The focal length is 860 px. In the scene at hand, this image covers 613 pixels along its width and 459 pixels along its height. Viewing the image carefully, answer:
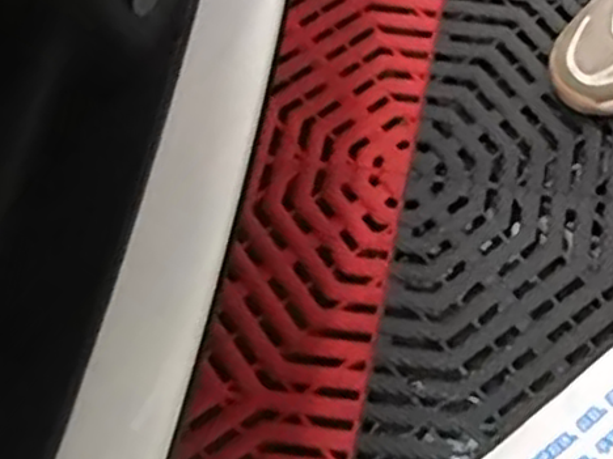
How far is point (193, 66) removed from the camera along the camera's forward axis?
1.549ft

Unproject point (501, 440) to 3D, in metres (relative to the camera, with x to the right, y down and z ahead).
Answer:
(0.139, 0.151, 0.604)

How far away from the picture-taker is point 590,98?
26.23 inches

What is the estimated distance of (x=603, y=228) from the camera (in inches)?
26.02

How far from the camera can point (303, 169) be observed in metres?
0.739

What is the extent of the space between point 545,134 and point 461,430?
25.6 centimetres

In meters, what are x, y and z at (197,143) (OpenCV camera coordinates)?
(-0.050, -0.044, 0.461)

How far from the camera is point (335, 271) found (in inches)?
27.74

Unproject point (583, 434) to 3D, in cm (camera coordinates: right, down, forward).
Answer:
(19.4, 14.6, 58.1)

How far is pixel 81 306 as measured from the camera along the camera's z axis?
0.426 meters

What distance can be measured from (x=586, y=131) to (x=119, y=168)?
1.348 feet

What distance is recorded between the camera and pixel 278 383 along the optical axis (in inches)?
27.24

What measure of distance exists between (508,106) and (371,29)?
14.6 cm

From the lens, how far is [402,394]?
25.91 inches

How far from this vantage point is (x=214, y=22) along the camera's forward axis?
482 mm

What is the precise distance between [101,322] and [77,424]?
4.5 cm

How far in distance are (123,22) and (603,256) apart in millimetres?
399
